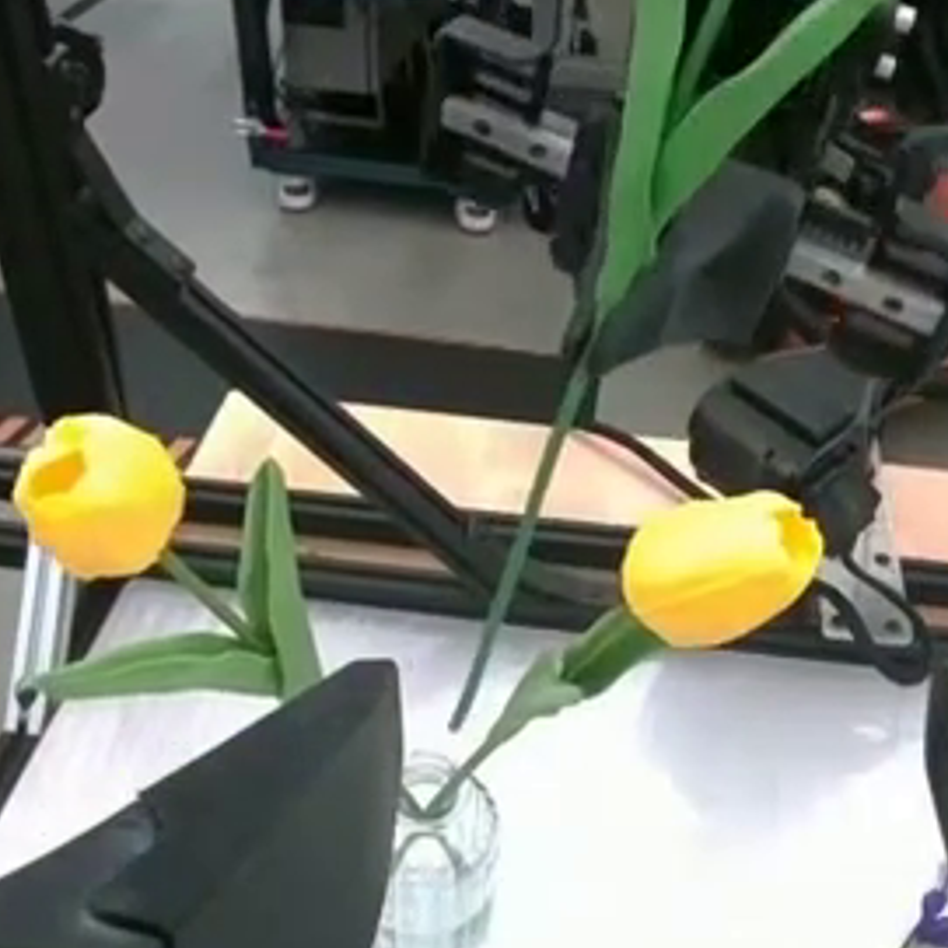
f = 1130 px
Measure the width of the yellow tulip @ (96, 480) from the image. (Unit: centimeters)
3.7 cm
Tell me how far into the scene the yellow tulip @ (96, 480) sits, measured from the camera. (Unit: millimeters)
238 mm
